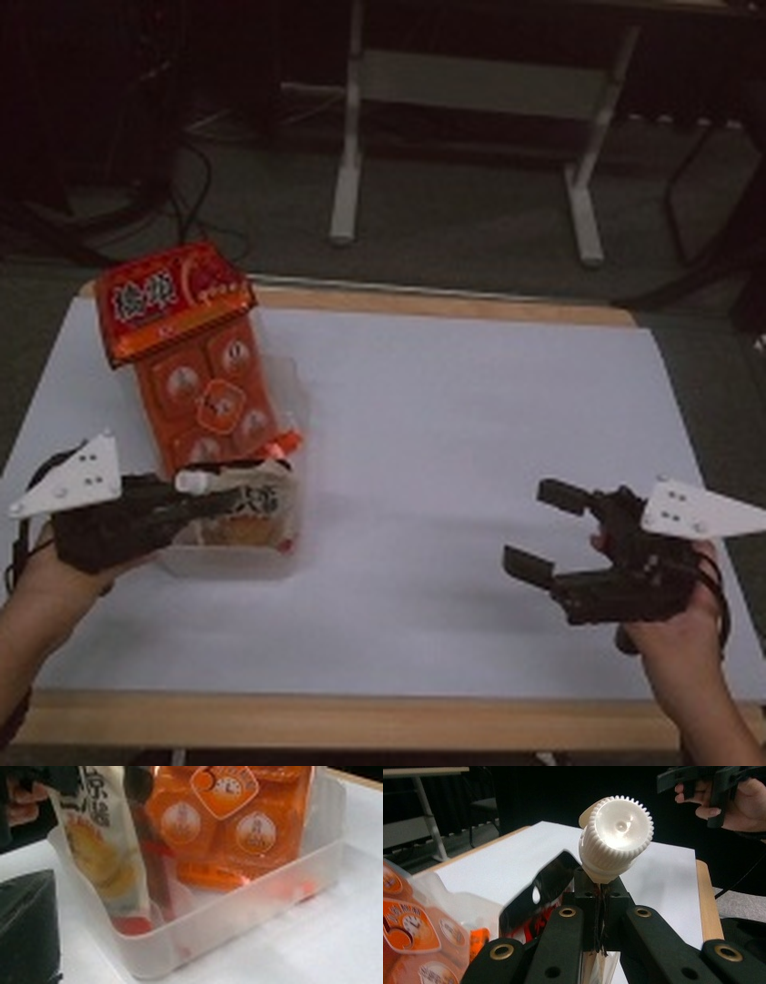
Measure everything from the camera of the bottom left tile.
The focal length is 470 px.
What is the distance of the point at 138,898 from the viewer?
1.045ft

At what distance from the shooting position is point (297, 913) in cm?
40.3

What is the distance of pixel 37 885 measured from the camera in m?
0.079

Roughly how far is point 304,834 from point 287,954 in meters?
0.128

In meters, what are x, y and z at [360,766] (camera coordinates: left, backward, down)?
(-0.596, -1.653, -0.380)

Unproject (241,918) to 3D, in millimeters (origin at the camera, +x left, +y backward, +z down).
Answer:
(-40, -375, 34)

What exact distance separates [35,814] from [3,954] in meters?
0.362

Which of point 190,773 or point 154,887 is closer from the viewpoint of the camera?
point 154,887

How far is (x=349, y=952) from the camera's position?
35.5 cm

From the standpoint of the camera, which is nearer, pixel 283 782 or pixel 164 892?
pixel 164 892

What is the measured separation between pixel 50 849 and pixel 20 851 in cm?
4.0

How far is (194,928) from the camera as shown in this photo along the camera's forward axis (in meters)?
0.349

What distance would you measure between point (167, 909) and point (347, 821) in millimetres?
280

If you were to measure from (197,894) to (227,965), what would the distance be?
9.8 cm

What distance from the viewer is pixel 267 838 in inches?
16.51

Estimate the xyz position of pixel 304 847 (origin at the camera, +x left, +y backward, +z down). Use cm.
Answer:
(-10.7, -44.5, -2.6)

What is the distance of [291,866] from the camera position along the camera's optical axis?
374 millimetres

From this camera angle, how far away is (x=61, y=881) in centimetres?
50.9

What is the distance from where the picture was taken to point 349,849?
0.480 metres

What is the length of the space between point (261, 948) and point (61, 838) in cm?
18.9
